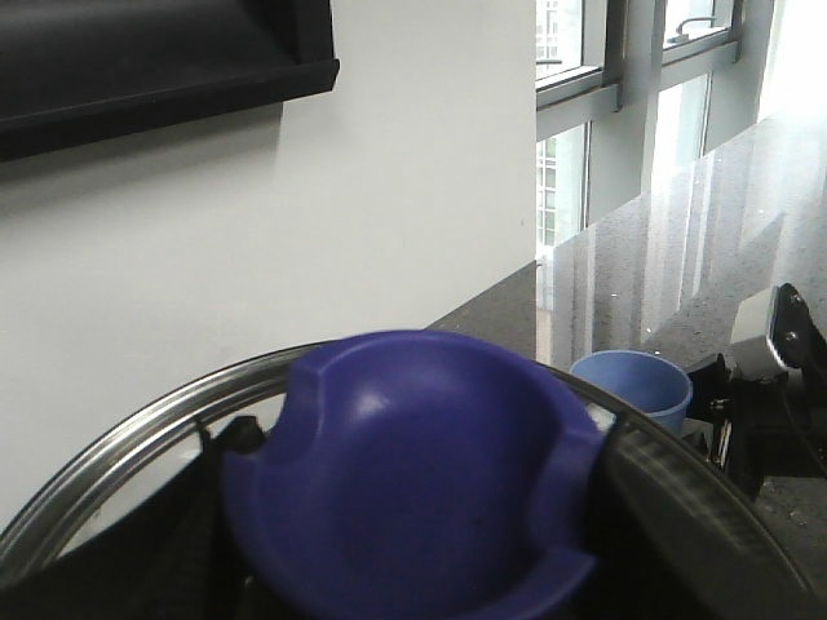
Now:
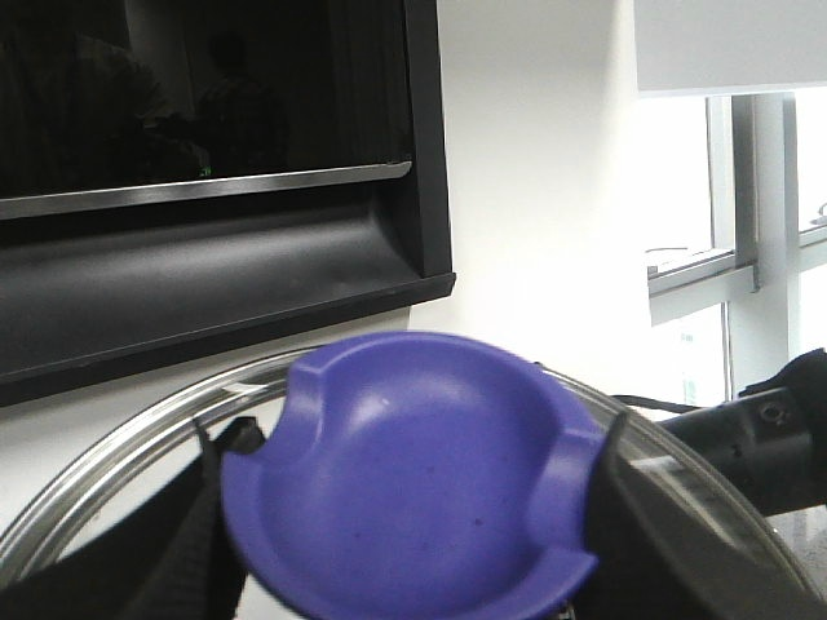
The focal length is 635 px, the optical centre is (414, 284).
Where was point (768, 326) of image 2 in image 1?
[624, 147]
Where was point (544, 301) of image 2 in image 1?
[433, 106]
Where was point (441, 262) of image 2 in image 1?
[320, 44]
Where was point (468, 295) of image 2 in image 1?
[350, 94]
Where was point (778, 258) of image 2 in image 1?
[641, 77]
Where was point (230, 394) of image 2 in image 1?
moved
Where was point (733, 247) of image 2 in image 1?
[601, 64]
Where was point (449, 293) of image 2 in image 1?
[330, 87]
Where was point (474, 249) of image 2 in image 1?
[356, 37]
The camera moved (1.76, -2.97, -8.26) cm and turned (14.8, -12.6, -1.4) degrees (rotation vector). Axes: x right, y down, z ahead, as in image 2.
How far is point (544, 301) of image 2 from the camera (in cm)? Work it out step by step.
Match in image 1: (433, 106)
Lens distortion: small
Without the rotation = (433, 106) rotated by (-14.8, 12.6, 1.4) degrees = (576, 274)
Parallax in x = 576 - 544 = 32 px
Pixels from centre = 576 - 414 = 162 px
Depth = (focal length × move right - pixels from centre × move ahead) / parallax = (635 × 1.76 - 162 × (-8.26)) / 32 = (1117.6 - (-1338.12)) / 32 = 2455.72 / 32 = 76.7 cm
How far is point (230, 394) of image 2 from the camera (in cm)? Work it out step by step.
Match in image 1: it moved, so can't triangulate
Estimated depth ≈ 18.0 cm
